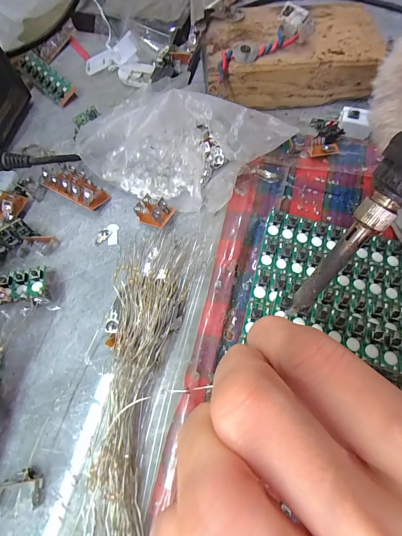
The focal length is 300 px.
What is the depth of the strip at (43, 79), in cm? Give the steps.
Endpoints: (21, 59), (71, 100)
Real size: about 5.8 cm
Size in the image = sqrt((71 - 21)^2 + (100 - 59)^2) = 65 px
Distance from the camera = focal length * real size / size in the image = 300 * 5.8 / 65 = 26.8 cm
